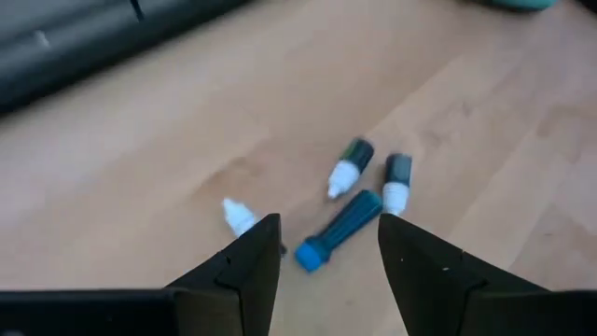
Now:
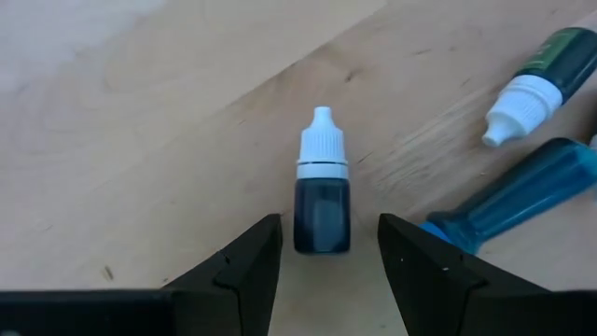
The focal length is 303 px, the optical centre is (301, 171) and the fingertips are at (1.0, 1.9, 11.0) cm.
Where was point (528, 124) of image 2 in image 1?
[346, 185]
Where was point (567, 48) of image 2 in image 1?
[355, 147]
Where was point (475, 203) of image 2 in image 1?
[326, 229]
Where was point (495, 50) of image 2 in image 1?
[329, 151]
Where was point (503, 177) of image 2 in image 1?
[340, 214]
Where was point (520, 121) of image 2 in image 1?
[342, 184]
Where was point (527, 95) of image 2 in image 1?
[343, 171]
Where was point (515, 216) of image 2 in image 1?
[345, 231]
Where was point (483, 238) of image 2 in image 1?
[331, 245]
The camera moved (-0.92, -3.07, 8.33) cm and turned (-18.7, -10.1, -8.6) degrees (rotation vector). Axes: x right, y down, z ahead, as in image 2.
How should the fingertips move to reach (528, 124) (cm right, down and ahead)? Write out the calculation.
Match in image 1: (346, 185)
Lens distortion: small
Corrected for the turn = (346, 185) rotated by (18.7, 10.1, 8.6) degrees = (411, 94)
Shift in x = 411 − 528 = -117 px
Pixels from centre = 411 − 301 = 110 px
Depth = (focal length × move right − pixels from centre × move ahead) ÷ shift = (303 × (-0.92) − 110 × 8.33) ÷ (-117) = (-278.76 − 916.3) ÷ (-117) = -1195.06 ÷ (-117) = 10.2 cm
Right of the camera = (x − centre x) × depth ÷ focal length = (528 − 301) × 10.2 ÷ 303 = 7.6 cm
Down from the camera = (y − centre y) × depth ÷ focal length = (124 − 171) × 10.2 ÷ 303 = -1.6 cm
Offset = (right, down, depth) − fingertips = (7.6, -1.6, 10.2) − (1.0, 1.9, 11.0) = (6.6, -3.5, -0.8) cm
Would closing now pinch that exact spot? no
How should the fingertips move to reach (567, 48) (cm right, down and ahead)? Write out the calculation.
Match in image 1: (355, 147)
Lens distortion: small
Corrected for the turn = (355, 147) rotated by (18.7, 10.1, 8.6) degrees = (431, 51)
Shift in x = 431 − 567 = -136 px
Pixels from centre = 431 − 301 = 130 px
Depth = (focal length × move right − pixels from centre × move ahead) ÷ shift = (303 × (-0.92) − 130 × 8.33) ÷ (-136) = (-278.76 − 1082.9) ÷ (-136) = -1361.66 ÷ (-136) = 10.0 cm
Right of the camera = (x − centre x) × depth ÷ focal length = (567 − 301) × 10.0 ÷ 303 = 8.8 cm
Down from the camera = (y − centre y) × depth ÷ focal length = (48 − 171) × 10.0 ÷ 303 = -4.1 cm
Offset = (right, down, depth) − fingertips = (8.8, -4.1, 10.0) − (1.0, 1.9, 11.0) = (7.8, -6.0, -1.0) cm
Would closing now pinch that exact spot? no
